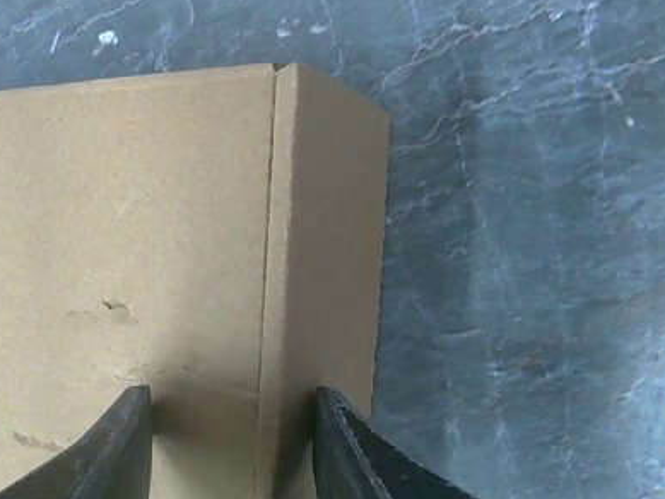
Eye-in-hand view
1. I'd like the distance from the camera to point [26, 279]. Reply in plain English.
Close to 0.152 metres.
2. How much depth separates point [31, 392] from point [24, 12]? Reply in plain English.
About 0.079 metres.
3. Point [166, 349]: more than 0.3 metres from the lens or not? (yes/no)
No.
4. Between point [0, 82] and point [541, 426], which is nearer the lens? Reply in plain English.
Point [541, 426], it seems.
